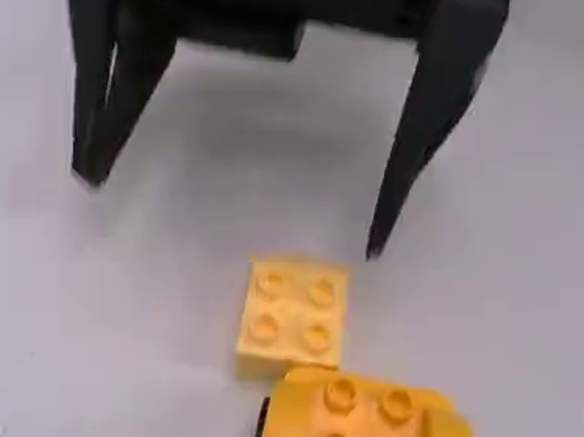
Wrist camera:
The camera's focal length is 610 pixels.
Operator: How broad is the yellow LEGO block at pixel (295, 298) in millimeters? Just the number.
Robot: 31
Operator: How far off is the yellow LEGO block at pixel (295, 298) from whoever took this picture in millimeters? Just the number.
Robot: 197
